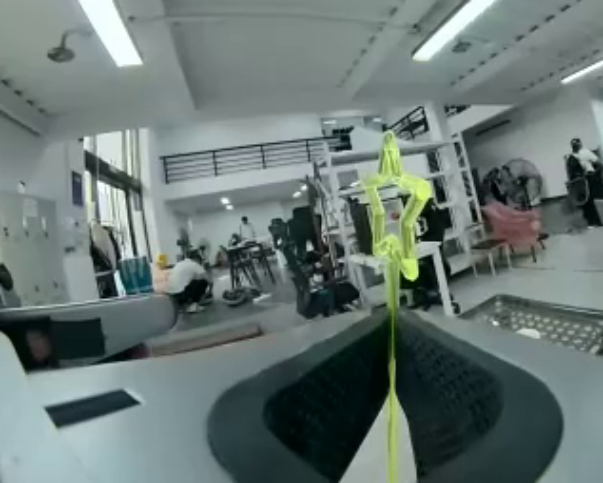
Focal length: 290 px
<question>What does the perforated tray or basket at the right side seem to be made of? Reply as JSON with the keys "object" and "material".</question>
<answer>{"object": "perforated tray or basket", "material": "metal"}</answer>
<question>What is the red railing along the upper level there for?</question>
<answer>The railing is black, not red.</answer>
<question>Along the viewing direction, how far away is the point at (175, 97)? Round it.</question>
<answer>9 feet</answer>
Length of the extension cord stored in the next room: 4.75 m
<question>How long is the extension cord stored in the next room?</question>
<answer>The extension cord in the next room is 4.75 m long.</answer>
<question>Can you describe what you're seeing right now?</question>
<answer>I see a yellow-green star-shaped item on a thin stem close in front of me, in a large white-walled room with shelves, chairs, an upper-level balcony and a few people in the background.</answer>
